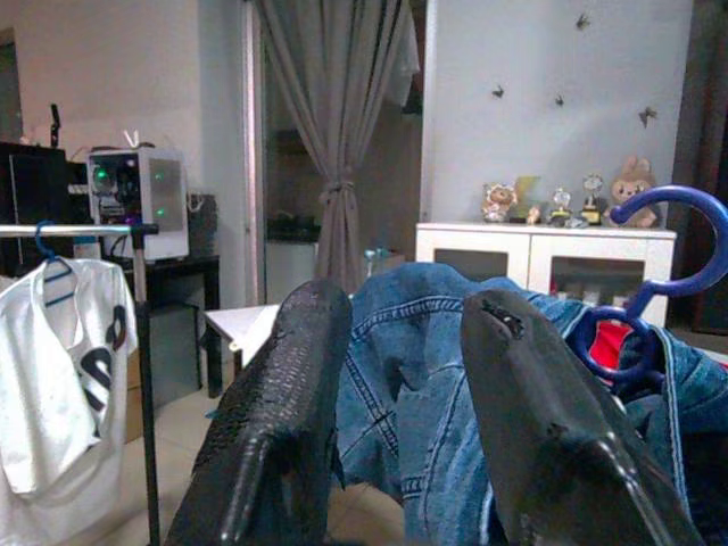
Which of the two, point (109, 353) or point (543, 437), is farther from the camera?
point (109, 353)

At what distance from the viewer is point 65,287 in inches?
35.94

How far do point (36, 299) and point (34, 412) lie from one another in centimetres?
20.3

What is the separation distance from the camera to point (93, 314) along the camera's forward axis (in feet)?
3.163

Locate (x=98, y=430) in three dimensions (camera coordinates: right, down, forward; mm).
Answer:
(-534, 313, 919)

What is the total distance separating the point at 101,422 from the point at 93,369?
11.0 centimetres

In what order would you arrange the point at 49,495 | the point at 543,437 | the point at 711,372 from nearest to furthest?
1. the point at 543,437
2. the point at 711,372
3. the point at 49,495

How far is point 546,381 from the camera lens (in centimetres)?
6.5

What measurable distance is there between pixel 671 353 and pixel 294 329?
18.1 centimetres

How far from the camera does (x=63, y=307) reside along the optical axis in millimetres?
904

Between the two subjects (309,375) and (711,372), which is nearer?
(309,375)

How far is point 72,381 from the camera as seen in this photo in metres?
0.880

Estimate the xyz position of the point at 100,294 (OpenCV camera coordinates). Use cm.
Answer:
(-56.7, 4.5, 98.5)

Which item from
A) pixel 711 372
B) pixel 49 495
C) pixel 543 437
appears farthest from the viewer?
pixel 49 495

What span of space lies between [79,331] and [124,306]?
0.123 metres

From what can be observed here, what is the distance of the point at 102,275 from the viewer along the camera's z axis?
991 mm

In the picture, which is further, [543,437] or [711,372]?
[711,372]

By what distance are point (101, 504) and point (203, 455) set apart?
1162 mm

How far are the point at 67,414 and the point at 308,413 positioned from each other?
1010mm

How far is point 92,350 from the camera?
95.3 cm

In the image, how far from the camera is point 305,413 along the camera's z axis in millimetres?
61

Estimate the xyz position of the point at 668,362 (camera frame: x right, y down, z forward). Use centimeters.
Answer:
(12.2, 3.6, 18.7)

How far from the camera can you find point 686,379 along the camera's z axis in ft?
0.617
